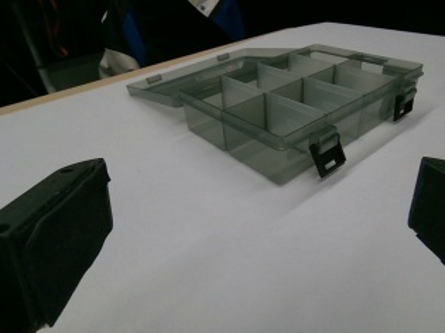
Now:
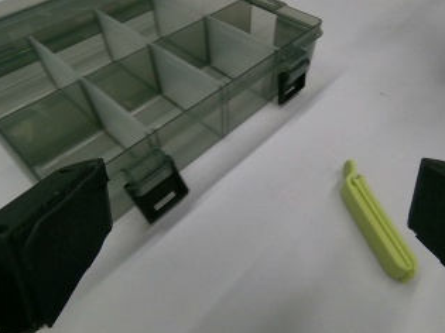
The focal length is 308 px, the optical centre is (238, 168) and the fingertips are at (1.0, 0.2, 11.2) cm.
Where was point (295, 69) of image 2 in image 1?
[408, 93]
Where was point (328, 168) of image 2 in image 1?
out of view
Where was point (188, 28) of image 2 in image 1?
[324, 72]
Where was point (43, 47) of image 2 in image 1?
[234, 79]
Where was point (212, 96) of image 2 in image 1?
[359, 100]
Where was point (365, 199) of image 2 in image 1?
out of view
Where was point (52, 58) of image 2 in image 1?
[241, 85]
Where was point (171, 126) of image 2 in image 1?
[339, 112]
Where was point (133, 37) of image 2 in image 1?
[287, 76]
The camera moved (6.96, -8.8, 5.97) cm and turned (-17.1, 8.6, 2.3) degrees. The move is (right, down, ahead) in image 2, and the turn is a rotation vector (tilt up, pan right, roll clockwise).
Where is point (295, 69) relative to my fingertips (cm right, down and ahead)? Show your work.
Same point in image 1: (408, 93)
Lens distortion: small
Without the rotation = (408, 93) rotated by (17.1, -8.6, -2.3) degrees = (364, -12)
Parallax in y = -12 - 69 = -81 px
Pixels from centre = -12 - 168 = -180 px
Depth = (focal length × move down - pixels from centre × move ahead) / parallax = (308 × (-8.8) - (-180) × 5.97) / (-81) = (-2710.4 - (-1074.6)) / (-81) = -1635.8 / (-81) = 20.2 cm
Right of the camera = (x - centre x) × depth / focal length = (295 - 238) × 20.2 / 308 = 3.7 cm
Down from the camera = (y - centre y) × depth / focal length = (69 - 168) × 20.2 / 308 = -6.5 cm
From the fingertips = (right, down, depth) - fingertips = (3.7, -6.5, 20.2) - (1.0, 0.2, 11.2) = (2.7, -6.7, 9.0) cm
If I closed now, would that point be between the fingertips? no
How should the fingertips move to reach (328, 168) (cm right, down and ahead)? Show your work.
Same point in image 1: out of view, so can't triangulate
Estimated depth ≈ 18.5 cm
Right of the camera = (x - centre x) × depth / focal length = (328 - 238) × 18.5 / 308 = 5.4 cm
Down from the camera = (y - centre y) × depth / focal length = (168 - 168) × 18.5 / 308 = 0.0 cm
From the fingertips = (right, down, depth) - fingertips = (5.4, 0.0, 18.5) - (1.0, 0.2, 11.2) = (4.4, -0.2, 7.3) cm
If I closed now, would that point be between the fingertips? no
